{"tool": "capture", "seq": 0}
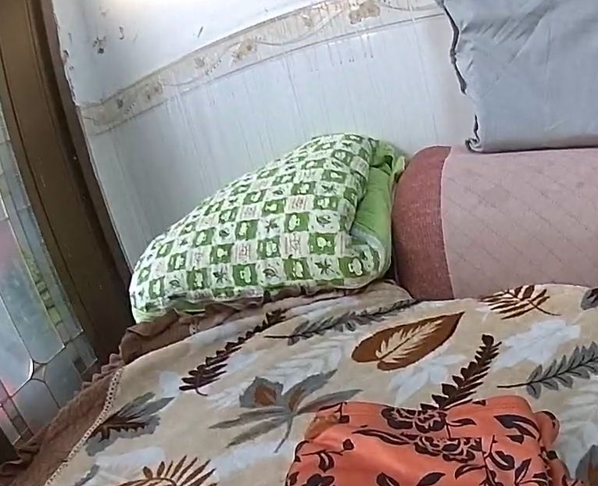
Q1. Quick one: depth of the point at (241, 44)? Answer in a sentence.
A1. Measured from the camera, the point at (241, 44) is 112.0 cm away.

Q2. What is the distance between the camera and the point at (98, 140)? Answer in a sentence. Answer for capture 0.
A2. By my estimate, the point at (98, 140) is 132.2 cm from the camera.

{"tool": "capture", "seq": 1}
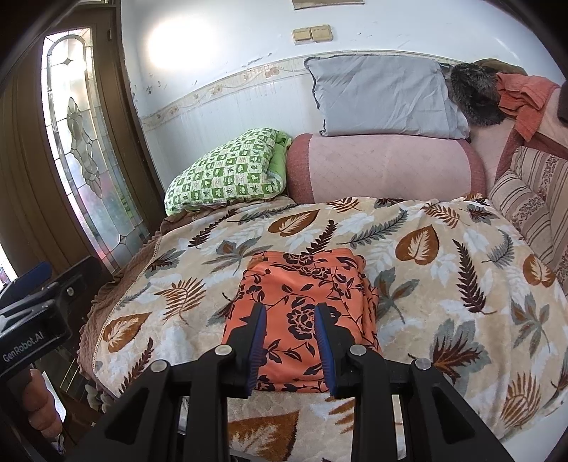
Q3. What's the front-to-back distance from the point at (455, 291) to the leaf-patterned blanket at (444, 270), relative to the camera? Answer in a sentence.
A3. Along the depth axis, the leaf-patterned blanket at (444, 270) lies beyond the point at (455, 291) by 5.2 cm.

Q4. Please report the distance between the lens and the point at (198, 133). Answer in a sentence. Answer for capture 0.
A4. From where the picture was taken, the point at (198, 133) is about 124.7 cm away.

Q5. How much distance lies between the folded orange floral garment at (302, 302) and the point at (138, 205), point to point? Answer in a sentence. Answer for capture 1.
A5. Taking depth into account, the folded orange floral garment at (302, 302) and the point at (138, 205) are 114.8 cm apart.

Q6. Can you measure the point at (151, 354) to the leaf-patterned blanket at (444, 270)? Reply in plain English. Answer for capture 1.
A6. Straight-line distance, the point at (151, 354) to the leaf-patterned blanket at (444, 270): 63.7 cm.

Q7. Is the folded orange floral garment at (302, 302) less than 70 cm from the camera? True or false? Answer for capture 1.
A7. true

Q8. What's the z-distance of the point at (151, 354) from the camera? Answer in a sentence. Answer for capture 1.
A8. The z-distance from the camera to the point at (151, 354) is 33.5 cm.

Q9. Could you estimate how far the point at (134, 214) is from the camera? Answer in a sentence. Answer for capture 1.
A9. The depth of the point at (134, 214) is 98.5 cm.

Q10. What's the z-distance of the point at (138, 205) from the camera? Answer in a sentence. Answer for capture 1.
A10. The z-distance from the camera to the point at (138, 205) is 101.0 cm.

